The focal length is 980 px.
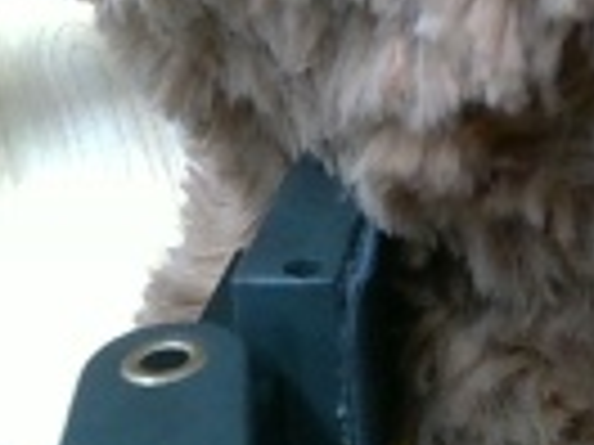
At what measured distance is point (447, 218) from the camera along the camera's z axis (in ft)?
0.24

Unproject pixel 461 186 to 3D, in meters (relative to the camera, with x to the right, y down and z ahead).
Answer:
(0.012, -0.003, 0.070)

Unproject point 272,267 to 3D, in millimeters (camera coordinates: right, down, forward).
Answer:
(-1, 3, 75)

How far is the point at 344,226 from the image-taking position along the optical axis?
7.8cm

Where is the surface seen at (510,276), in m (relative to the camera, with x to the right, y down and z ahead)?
(0.016, 0.004, 0.074)

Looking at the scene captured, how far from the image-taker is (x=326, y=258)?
75 mm

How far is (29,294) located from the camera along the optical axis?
32.8 cm

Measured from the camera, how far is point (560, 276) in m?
0.07

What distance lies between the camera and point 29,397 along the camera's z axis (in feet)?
0.98

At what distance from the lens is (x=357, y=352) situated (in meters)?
0.07

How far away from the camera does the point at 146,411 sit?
0.07 m

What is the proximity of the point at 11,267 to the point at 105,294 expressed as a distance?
0.04 m

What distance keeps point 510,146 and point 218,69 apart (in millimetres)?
27

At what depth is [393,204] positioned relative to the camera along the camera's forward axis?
0.241 feet
